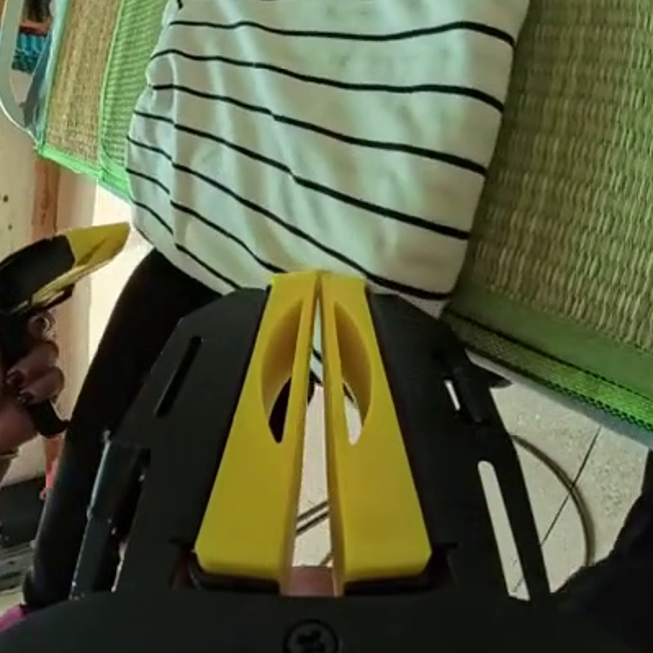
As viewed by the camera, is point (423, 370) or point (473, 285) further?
point (473, 285)

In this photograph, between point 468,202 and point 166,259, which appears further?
point 166,259

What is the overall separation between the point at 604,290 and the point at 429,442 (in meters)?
0.115

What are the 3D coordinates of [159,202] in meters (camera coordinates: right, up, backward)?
(-0.123, 0.091, -0.315)

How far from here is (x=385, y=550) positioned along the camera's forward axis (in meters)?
0.063

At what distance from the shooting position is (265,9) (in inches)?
8.86

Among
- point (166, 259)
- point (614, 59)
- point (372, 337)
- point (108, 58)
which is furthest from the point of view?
point (108, 58)

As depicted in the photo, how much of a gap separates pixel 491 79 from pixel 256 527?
0.541ft

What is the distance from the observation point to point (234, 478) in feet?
0.234

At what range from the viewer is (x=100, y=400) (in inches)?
12.38

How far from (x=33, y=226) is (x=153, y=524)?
3.397m

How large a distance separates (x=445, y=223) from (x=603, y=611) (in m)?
0.202

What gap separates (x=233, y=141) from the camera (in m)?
0.242

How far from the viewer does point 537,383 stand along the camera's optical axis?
0.175 m

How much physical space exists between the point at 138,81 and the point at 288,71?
275mm

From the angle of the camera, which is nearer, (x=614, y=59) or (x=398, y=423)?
(x=398, y=423)

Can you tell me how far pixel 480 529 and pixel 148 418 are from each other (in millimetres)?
60

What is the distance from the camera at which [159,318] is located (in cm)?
31.3

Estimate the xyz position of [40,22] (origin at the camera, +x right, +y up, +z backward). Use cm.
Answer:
(-139.5, 146.1, -163.3)

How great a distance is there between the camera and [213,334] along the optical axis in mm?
98

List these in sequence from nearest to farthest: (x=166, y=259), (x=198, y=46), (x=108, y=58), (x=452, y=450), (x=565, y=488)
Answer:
1. (x=452, y=450)
2. (x=198, y=46)
3. (x=166, y=259)
4. (x=108, y=58)
5. (x=565, y=488)

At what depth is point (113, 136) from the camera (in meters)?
0.438

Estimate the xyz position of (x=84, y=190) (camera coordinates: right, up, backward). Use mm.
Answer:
(-1484, 815, -2470)
